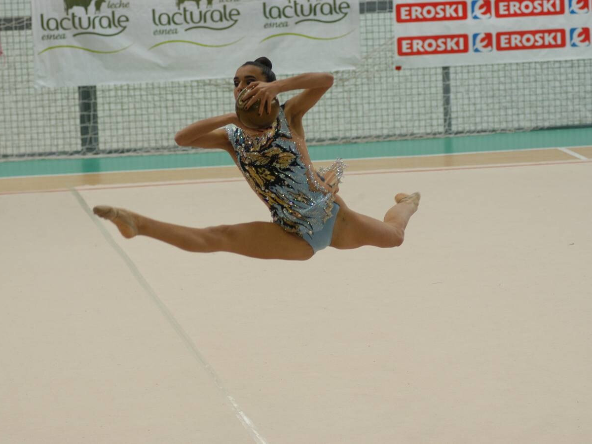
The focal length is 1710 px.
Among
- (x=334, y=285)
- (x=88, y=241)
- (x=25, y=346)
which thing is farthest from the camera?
(x=88, y=241)

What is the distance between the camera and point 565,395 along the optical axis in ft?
24.3

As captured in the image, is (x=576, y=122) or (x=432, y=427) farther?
(x=576, y=122)

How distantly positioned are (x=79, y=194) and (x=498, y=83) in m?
7.64

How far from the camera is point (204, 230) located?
271 inches

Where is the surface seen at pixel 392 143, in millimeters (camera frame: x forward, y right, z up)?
(20182, 1137, 927)

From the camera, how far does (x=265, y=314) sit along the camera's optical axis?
958 centimetres

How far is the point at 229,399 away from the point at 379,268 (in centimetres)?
385

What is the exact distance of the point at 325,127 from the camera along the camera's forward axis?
21.0m

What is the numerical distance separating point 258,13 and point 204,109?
3031 mm

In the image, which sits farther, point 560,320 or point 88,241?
point 88,241

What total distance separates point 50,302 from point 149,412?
117 inches

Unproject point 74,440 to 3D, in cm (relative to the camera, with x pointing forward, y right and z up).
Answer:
(682, -88, -87)

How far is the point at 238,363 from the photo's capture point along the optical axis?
8.25 meters

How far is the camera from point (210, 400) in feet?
24.7

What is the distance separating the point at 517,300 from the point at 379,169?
7150 mm

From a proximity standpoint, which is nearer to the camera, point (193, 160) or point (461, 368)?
point (461, 368)

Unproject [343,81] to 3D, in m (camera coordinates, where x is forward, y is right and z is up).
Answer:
(19.29, 0.53, 1.59)

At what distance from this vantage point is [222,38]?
59.4 feet

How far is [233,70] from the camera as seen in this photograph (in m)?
18.2

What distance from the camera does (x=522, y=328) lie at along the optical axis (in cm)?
890

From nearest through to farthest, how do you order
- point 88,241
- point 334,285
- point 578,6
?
point 334,285, point 88,241, point 578,6

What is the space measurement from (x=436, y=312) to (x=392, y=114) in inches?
461
